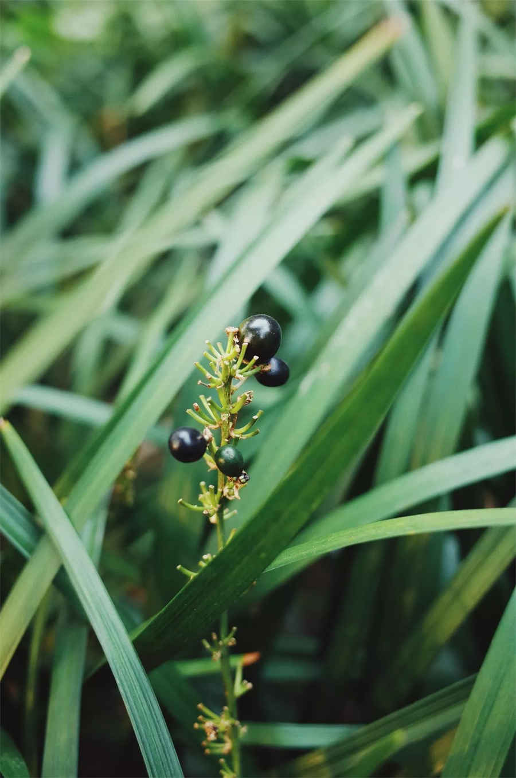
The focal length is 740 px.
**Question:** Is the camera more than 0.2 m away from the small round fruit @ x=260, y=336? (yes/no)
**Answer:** no

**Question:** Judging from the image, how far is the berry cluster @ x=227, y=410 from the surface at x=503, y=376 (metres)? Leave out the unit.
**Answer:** 0.105

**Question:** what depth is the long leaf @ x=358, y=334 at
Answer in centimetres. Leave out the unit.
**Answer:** 15.3

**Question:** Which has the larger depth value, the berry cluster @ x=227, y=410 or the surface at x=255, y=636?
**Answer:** surface at x=255, y=636

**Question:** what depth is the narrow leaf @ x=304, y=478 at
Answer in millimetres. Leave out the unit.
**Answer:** 111

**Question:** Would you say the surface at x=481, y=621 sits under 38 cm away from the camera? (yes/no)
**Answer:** yes

